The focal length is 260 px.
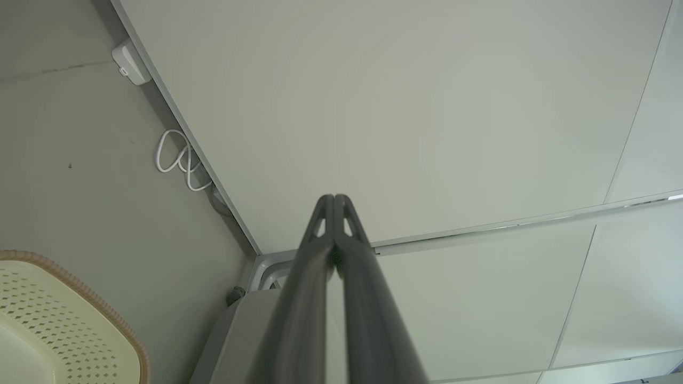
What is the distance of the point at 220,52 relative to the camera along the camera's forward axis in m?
0.601

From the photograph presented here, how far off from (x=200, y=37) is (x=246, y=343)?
735 millimetres

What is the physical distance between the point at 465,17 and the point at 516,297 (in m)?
1.029

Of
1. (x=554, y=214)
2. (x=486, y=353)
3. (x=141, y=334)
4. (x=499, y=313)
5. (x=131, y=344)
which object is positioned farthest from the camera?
(x=486, y=353)

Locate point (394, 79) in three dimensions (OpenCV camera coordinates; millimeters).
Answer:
(126, -252, 623)

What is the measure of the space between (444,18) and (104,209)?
2.685 feet

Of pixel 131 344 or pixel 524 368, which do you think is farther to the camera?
pixel 524 368

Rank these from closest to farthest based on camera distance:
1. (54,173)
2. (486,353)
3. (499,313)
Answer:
(54,173), (499,313), (486,353)

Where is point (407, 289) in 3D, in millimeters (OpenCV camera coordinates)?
(259, 418, 1021)

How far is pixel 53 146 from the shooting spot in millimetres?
439

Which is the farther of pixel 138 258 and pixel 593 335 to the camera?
pixel 593 335

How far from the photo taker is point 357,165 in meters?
0.748

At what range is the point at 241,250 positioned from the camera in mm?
946

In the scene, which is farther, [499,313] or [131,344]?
[499,313]

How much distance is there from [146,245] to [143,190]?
0.429 ft

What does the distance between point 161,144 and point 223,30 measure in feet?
1.120

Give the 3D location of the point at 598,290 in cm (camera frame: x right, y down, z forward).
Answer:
(102.5, 42.5, 98.6)

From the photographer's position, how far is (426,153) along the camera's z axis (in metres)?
0.723

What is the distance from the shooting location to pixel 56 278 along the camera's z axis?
0.945 ft

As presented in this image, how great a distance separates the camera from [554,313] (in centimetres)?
106.2

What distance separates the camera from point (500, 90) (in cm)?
63.0

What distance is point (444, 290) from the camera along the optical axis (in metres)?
1.013

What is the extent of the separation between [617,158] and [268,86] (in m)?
0.989
